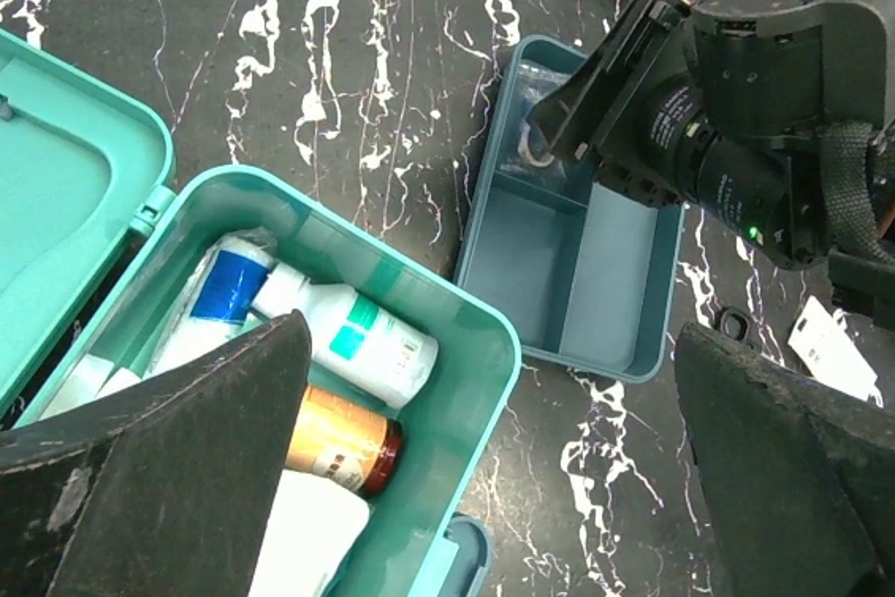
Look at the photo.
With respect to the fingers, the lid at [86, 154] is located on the left.
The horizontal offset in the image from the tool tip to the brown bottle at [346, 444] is 7.5 cm to the left.
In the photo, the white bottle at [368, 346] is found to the left of the gripper.
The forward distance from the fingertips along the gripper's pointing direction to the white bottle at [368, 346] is 9.3 cm.
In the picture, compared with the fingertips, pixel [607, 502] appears lower.
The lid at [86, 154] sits 24.9 cm from the camera.
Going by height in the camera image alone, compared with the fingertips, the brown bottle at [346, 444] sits lower.
